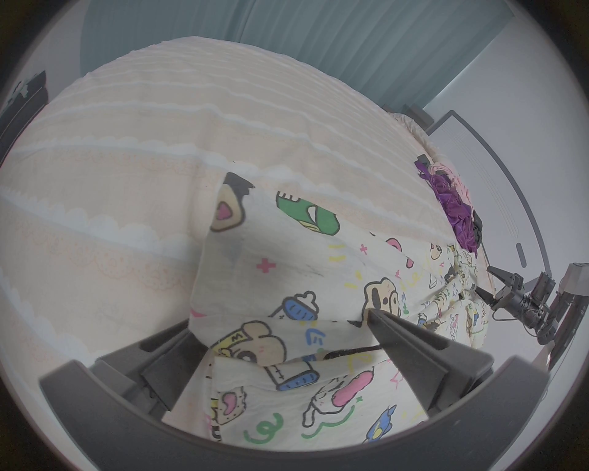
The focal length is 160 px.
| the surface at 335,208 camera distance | 14.2 centimeters |
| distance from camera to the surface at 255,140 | 13.9 centimeters |
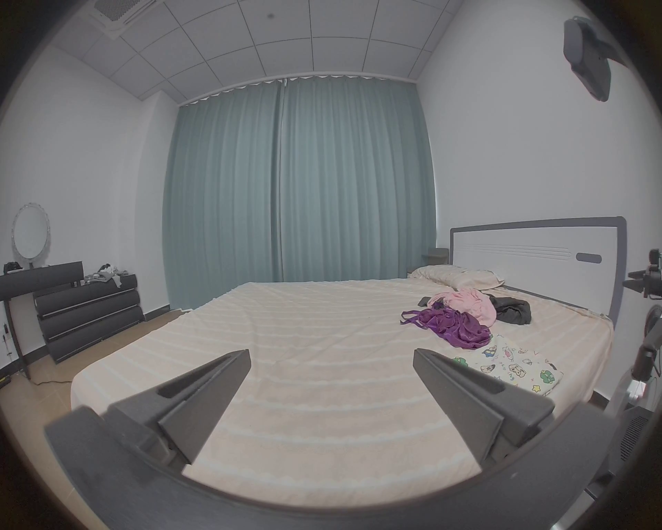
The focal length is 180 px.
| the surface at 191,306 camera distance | 183.3 centimeters |
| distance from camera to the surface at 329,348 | 52.4 centimeters |
